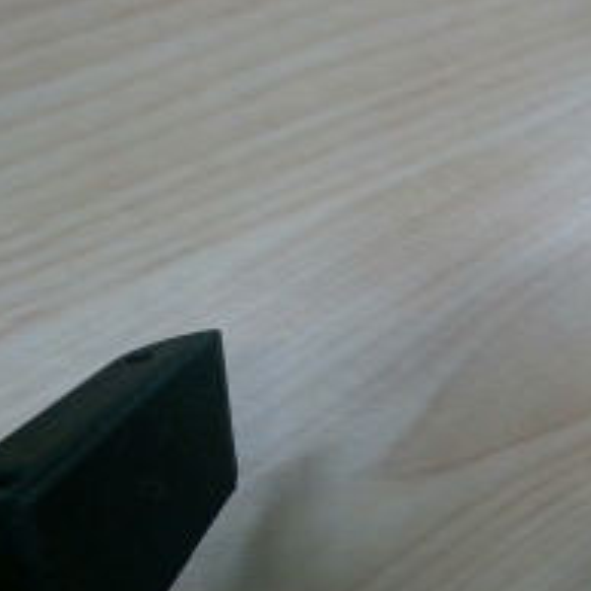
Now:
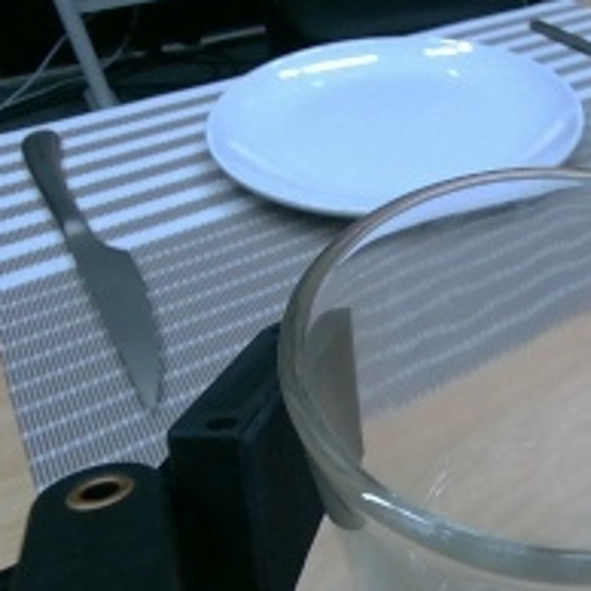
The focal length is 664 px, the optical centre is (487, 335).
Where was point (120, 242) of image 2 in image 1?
out of view
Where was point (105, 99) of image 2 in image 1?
out of view
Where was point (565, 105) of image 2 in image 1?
out of view
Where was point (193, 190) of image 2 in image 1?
out of view
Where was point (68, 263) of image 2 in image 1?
out of view
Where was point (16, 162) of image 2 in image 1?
out of view
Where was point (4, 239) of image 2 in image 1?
out of view
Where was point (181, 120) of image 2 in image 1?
out of view
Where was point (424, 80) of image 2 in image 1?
out of view
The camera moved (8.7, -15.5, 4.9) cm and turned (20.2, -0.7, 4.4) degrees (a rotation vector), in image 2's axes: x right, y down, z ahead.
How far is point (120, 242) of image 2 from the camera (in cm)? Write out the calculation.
Match in image 1: out of view, so can't triangulate
Depth ~ 30.4 cm
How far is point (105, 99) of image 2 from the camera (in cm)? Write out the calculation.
Match in image 1: out of view, so can't triangulate
Depth ~ 150.7 cm
